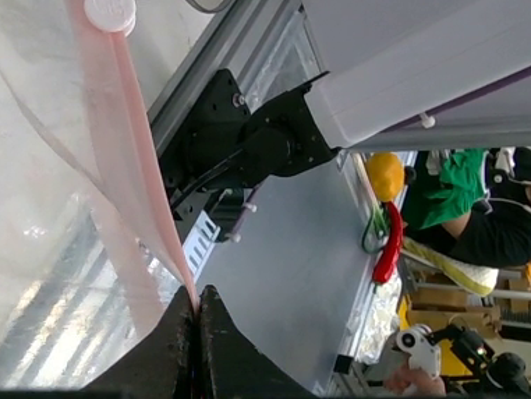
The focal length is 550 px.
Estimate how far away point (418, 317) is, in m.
4.20
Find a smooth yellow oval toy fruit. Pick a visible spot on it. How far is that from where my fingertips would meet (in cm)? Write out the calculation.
Where the fingertips would meet: pixel (194, 295), depth ≈ 14.9 cm
Smooth yellow oval toy fruit: pixel (383, 166), depth ≈ 88.4 cm
Ahead = object depth - fingertip depth = 88.4 - 14.9 = 73.5 cm
Right of the fingertips ≈ 29.9 cm
Down from the fingertips ≈ -12.1 cm
Straight-line distance = √(ahead² + right² + down²) = √(73.5² + 29.9² + (-12.1)²) = 80.3 cm
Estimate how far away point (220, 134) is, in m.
0.49
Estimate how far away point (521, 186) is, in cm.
137.1
